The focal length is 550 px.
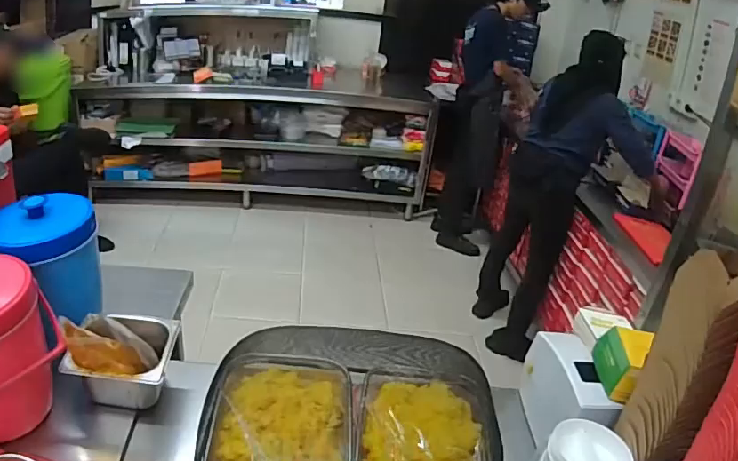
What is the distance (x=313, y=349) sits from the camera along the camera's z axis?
0.959 metres

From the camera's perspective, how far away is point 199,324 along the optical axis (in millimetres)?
2273

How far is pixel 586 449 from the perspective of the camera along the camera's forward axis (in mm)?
679

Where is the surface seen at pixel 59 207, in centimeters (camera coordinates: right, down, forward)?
(-53.7, -6.2, 86.0)

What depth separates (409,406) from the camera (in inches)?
34.03

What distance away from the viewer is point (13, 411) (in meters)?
0.717

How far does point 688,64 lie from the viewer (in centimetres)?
222.8

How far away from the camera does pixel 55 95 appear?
101.85 inches

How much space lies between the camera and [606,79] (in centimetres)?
193.3

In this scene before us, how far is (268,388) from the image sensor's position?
0.857 m

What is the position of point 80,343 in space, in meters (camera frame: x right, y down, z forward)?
(-0.432, 0.157, 0.730)

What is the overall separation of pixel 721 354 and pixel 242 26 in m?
3.413

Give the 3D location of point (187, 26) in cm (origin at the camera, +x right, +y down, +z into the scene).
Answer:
(-116.1, -141.8, 338.2)
